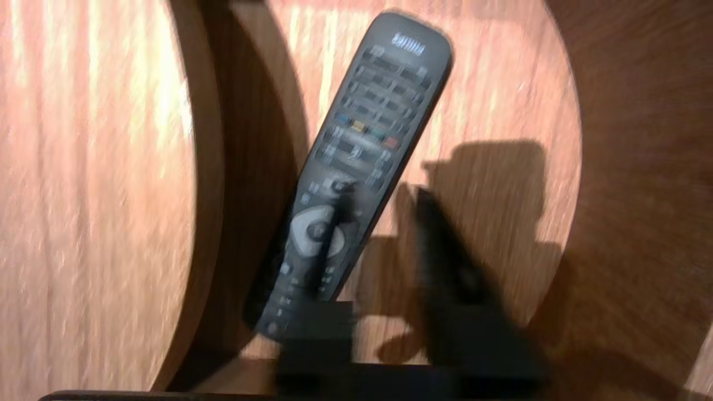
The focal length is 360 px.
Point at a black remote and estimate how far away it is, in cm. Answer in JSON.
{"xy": [390, 91], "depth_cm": 18.3}
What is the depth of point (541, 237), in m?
0.201
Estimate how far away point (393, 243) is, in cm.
21.6
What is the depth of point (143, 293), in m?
0.146
